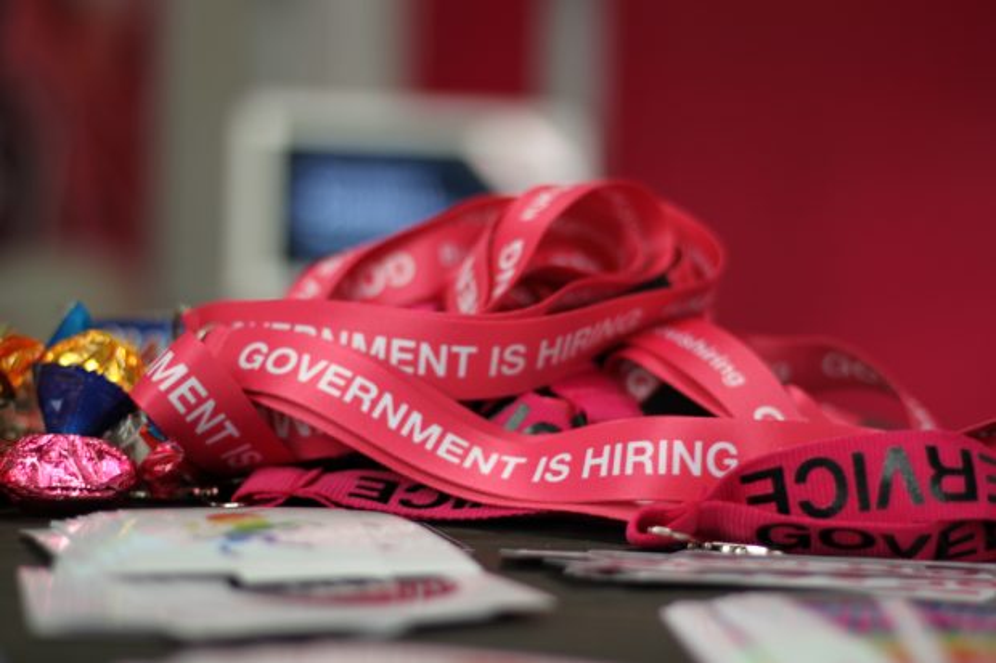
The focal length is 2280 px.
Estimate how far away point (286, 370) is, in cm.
72.5
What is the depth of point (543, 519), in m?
0.70
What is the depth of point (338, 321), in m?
0.74
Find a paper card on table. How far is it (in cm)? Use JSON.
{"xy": [265, 606], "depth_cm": 54.4}
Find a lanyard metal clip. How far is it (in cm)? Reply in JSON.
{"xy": [712, 545], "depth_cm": 65.3}
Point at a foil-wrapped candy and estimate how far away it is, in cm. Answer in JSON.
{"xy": [87, 382], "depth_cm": 70.3}
